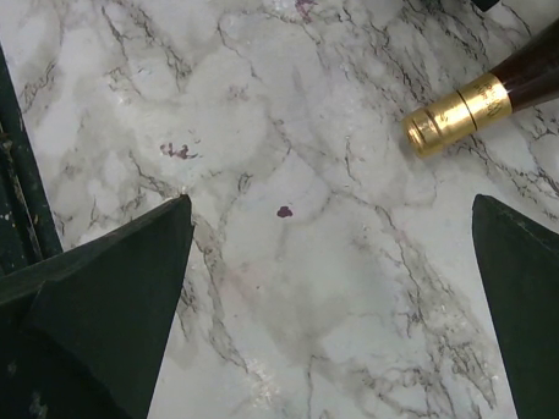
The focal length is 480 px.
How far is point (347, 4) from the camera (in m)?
0.343
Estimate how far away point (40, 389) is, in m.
0.077
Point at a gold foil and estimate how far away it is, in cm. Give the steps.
Pixel: (480, 103)
Endpoints: (408, 140), (505, 90)
Size in the image = sqrt((505 - 408)**2 + (140 - 90)**2) = 109 px
True size ~ 6.4 cm
Distance from the camera = focal length * true size / size in the image = 480 * 6.4 / 109 = 28.2 cm
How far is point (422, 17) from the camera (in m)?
0.340
